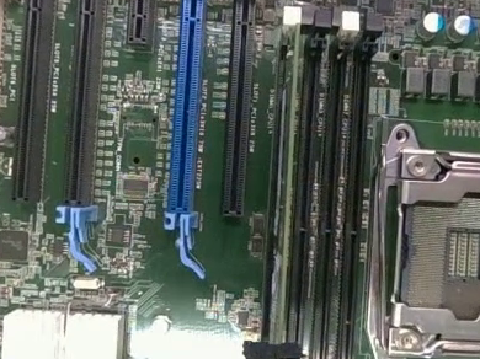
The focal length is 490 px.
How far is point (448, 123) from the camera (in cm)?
19.9
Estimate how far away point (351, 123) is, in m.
0.196
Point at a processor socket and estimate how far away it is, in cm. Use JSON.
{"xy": [465, 278], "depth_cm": 19.6}
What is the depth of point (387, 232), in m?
0.196
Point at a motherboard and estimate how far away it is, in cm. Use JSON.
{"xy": [217, 118], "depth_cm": 19.7}
